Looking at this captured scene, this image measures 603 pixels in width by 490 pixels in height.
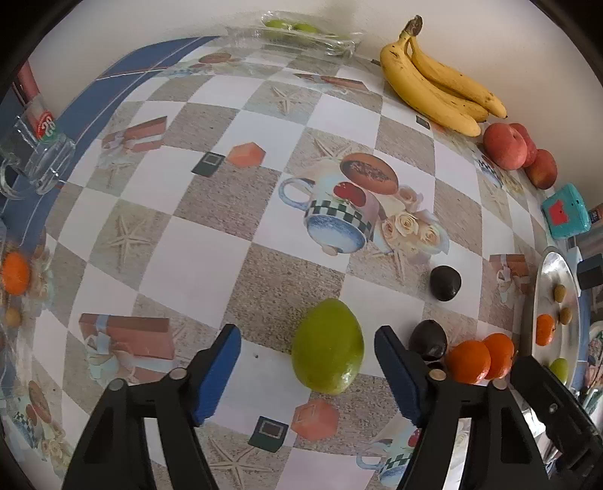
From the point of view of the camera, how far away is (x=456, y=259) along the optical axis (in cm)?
17.2

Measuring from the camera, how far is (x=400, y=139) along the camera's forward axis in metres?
0.198

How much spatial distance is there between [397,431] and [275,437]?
3.43 inches

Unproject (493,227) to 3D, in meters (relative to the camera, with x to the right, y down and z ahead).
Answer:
(0.206, -0.041, 0.190)

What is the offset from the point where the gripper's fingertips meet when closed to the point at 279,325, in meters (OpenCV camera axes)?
(-0.016, 0.002, 0.010)

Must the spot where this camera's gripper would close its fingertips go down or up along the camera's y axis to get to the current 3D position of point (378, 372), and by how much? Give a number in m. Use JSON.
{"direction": "down", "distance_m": 0.038}

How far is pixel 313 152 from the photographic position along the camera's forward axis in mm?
180

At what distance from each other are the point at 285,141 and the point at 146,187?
126mm

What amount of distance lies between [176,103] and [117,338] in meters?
0.235

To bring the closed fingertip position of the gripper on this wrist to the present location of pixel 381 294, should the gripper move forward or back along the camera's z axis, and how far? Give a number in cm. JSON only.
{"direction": "forward", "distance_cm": 2.5}

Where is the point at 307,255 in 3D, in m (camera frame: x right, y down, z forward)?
(0.001, -0.007, 0.156)

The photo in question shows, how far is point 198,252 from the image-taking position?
0.479ft

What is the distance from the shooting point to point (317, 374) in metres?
0.107

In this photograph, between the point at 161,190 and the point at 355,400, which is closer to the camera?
the point at 355,400

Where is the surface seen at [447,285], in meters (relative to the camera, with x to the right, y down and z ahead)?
(0.104, 0.015, 0.147)

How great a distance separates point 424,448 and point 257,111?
10.08 inches

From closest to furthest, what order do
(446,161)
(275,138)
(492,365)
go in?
(492,365)
(275,138)
(446,161)

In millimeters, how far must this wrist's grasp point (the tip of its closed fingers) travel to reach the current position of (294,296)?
24

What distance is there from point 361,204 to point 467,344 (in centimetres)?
13.5

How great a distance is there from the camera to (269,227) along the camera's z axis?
0.158 metres

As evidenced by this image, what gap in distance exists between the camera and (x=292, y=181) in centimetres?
16.9

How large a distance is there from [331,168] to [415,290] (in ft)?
0.387

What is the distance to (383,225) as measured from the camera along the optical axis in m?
0.169

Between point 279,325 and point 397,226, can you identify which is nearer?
point 279,325

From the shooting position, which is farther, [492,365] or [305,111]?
[305,111]

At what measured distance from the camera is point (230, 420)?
11.8 centimetres

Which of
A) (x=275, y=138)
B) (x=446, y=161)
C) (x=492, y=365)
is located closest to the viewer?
(x=492, y=365)
